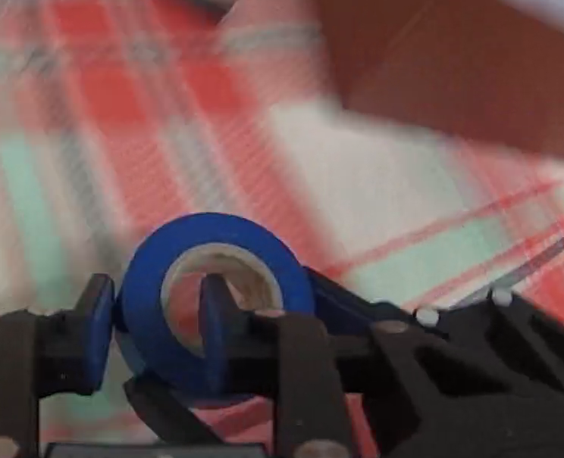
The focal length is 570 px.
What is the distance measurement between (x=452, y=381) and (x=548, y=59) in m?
0.212

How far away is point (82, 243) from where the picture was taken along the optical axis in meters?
0.184

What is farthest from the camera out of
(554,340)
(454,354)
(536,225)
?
(536,225)

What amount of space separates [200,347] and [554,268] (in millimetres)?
233

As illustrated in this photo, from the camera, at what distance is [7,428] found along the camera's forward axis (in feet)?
0.208

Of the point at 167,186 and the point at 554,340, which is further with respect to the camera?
the point at 167,186

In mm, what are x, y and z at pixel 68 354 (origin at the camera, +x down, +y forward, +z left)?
(23, 94, 37)

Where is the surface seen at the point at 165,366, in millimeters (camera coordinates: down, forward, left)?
(35, 137, 28)

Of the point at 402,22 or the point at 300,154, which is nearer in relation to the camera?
the point at 402,22

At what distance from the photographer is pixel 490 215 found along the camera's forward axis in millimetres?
291

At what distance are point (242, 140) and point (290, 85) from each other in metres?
0.048

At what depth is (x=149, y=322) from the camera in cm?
14.1

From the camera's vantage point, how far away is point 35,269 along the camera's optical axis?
6.75 inches

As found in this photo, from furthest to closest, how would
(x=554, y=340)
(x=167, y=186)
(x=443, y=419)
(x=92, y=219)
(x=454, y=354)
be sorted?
(x=167, y=186), (x=92, y=219), (x=554, y=340), (x=454, y=354), (x=443, y=419)

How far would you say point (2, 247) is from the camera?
0.170 m

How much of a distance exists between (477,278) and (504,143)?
4.01 inches

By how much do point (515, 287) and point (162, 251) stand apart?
19.5 cm

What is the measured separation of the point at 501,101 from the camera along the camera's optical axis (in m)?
0.277

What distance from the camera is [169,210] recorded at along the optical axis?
206mm

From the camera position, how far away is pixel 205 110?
9.35 inches

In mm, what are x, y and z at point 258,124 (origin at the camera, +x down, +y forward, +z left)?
(-46, 246, 10)

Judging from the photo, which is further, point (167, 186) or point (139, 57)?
point (139, 57)
